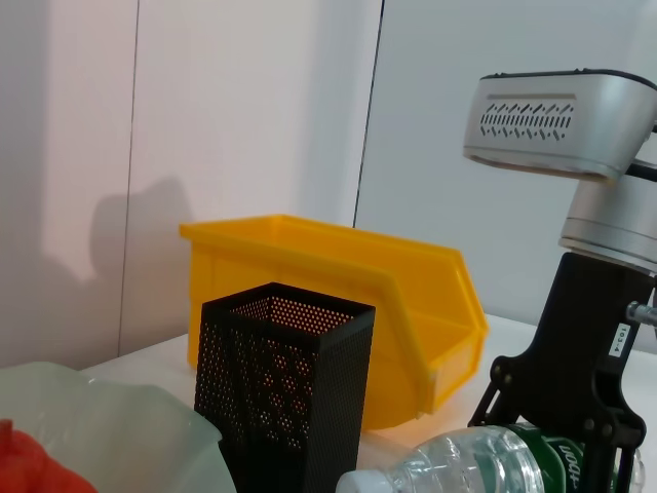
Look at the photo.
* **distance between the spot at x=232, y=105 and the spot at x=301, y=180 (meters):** 0.15
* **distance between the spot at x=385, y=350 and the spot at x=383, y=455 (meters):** 0.07
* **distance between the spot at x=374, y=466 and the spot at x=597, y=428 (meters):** 0.15
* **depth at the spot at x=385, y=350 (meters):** 0.40
